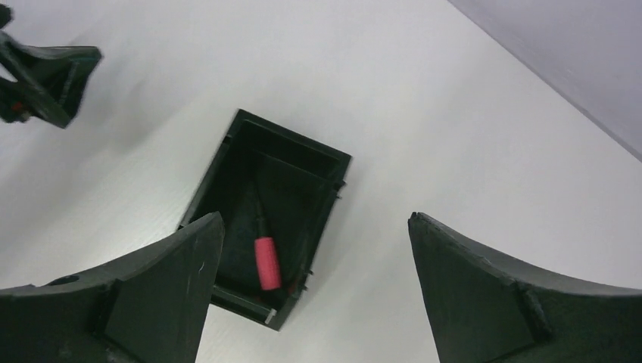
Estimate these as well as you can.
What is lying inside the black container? It looks like a screwdriver with a red handle and a dark shaft.
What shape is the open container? Rectangular.
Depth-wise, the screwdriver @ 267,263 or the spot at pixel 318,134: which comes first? screwdriver @ 267,263
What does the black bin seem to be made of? It seems to be made of black plastic.
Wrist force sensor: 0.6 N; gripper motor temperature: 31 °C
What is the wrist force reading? 0.6 N.
